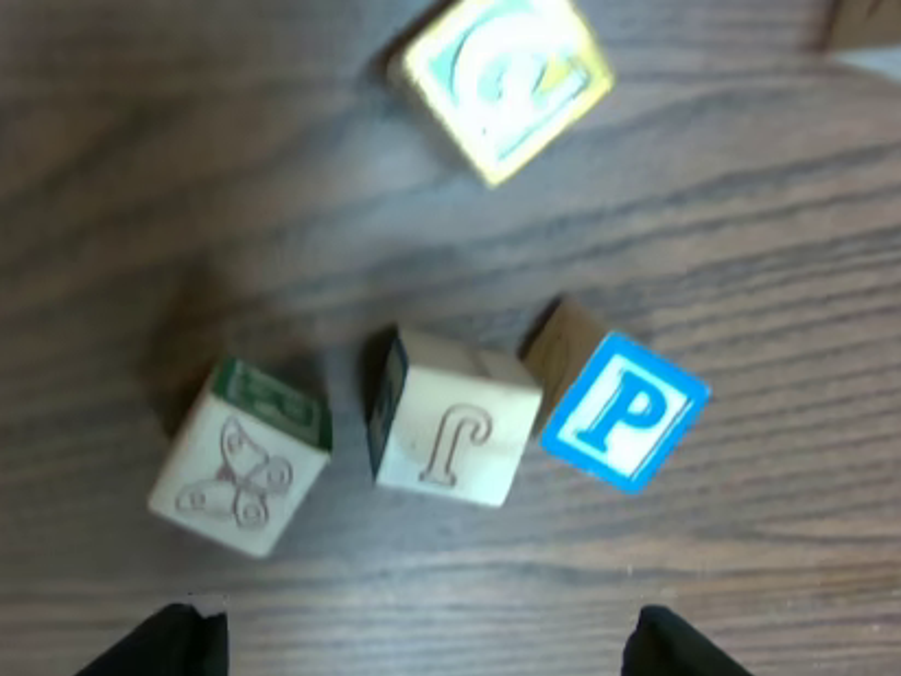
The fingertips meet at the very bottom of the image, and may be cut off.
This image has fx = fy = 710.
The yellow-edged cube at (506, 79) - right of the hand or not? (Y/N)
Answer:
Y.
What distance lies between the butterfly cube at (241, 456) and the tips of the gripper in m? Tell me briefly.
Answer:
0.067 meters, roughly.
Report the yellow-edged cube at (506, 79)'s offset above or below the gripper's aim line in the gripper frame. [m] Tell me briefly.
Answer:
Just 0.067 meters up.
Checking: how far is the yellow-edged cube at (506, 79) from my camera right now in m? Tell me briefly.
Answer:
About 0.129 meters from the camera.
